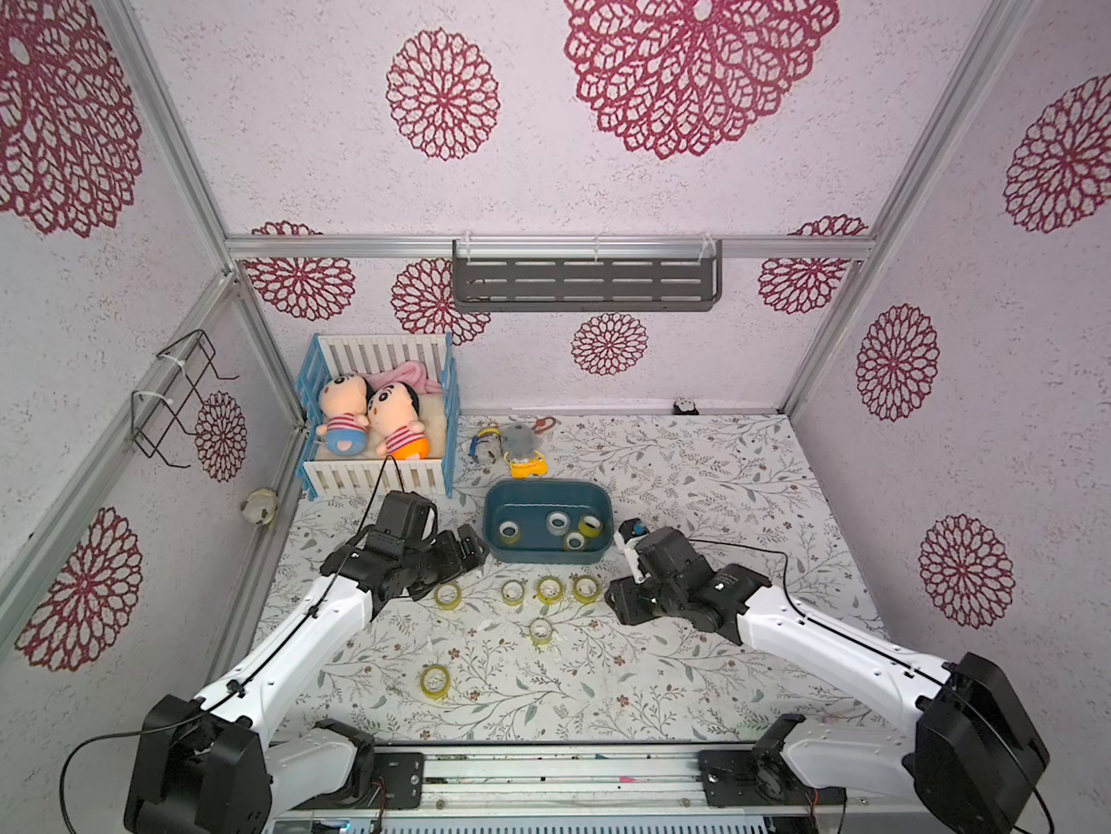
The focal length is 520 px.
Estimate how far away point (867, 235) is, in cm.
96.0
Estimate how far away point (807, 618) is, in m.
0.531
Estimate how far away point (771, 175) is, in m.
0.879
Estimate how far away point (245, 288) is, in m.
0.999
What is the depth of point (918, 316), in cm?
88.5
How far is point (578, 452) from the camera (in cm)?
117.4
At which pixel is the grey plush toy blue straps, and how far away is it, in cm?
(486, 445), 111.0 cm
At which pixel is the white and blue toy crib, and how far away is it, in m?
(383, 410), 1.047 m
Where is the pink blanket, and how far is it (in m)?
(414, 373), 1.126 m
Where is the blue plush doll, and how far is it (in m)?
(344, 399), 1.074 m
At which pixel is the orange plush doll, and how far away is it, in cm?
(394, 409), 104.7 cm
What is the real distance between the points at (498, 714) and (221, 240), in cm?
94.1
